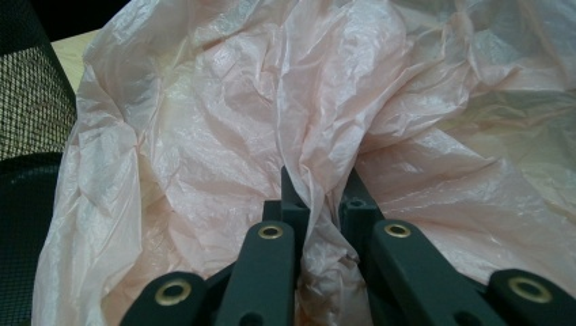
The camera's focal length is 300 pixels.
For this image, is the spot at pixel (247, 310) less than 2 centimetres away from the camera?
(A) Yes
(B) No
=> B
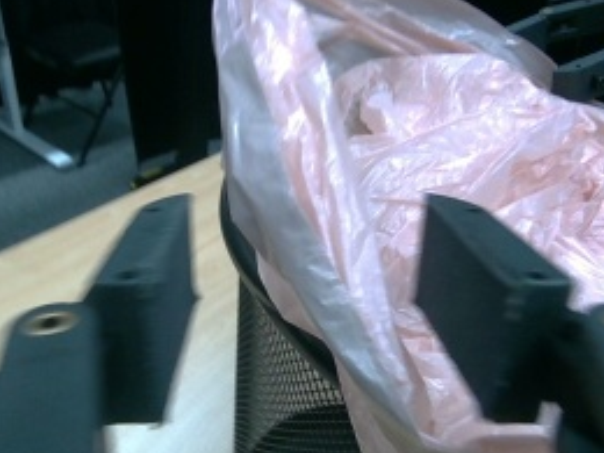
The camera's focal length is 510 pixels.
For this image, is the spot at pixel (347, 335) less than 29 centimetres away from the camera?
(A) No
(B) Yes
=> B
